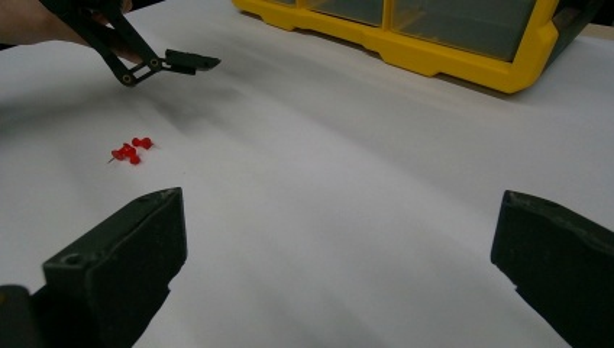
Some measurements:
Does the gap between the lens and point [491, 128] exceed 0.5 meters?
No.
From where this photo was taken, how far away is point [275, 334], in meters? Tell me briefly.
Estimated at 0.144 meters.
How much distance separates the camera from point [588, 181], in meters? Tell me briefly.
0.183 meters, roughly.
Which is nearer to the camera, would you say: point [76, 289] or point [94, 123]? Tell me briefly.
That would be point [76, 289].
